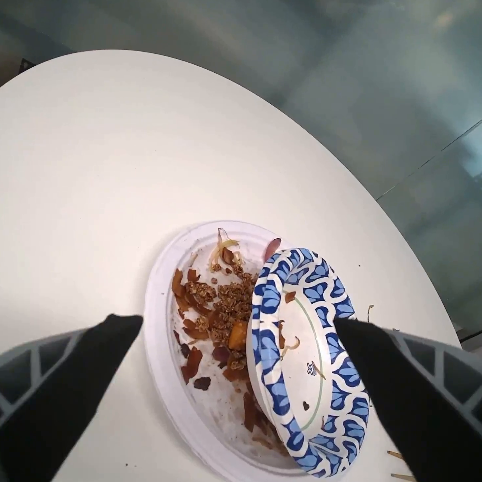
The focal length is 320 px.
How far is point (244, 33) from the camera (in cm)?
74.1
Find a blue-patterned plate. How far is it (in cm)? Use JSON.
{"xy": [313, 351], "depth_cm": 32.1}
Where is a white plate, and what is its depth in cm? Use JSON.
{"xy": [156, 310], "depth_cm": 23.2}
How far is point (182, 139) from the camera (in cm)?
41.8
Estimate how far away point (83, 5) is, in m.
0.69
